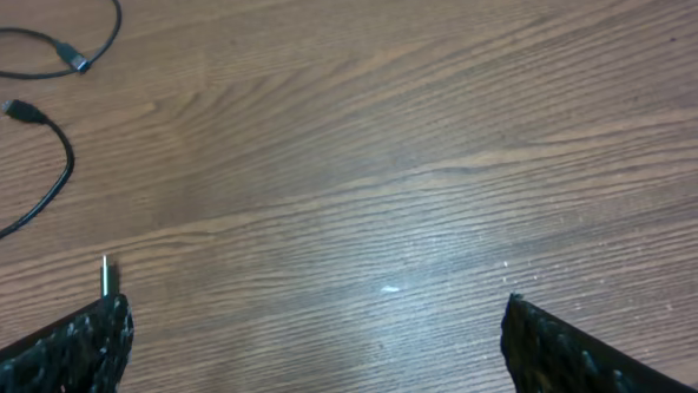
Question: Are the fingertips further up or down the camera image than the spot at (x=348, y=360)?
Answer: up

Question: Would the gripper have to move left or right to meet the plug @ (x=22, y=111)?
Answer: left

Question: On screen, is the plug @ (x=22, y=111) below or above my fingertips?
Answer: above

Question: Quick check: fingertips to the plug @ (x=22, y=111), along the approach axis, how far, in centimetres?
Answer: 25.8 centimetres

